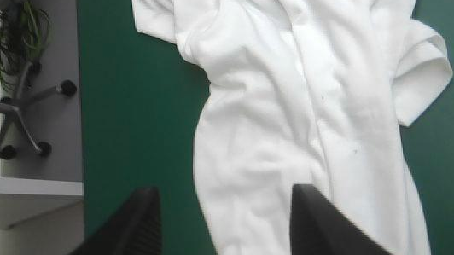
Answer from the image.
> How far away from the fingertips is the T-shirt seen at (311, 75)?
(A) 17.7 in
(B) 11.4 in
B
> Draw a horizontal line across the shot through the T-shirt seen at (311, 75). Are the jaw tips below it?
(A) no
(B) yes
B
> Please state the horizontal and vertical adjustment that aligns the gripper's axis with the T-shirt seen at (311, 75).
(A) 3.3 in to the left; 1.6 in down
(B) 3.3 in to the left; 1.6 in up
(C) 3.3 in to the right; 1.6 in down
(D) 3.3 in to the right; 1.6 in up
C
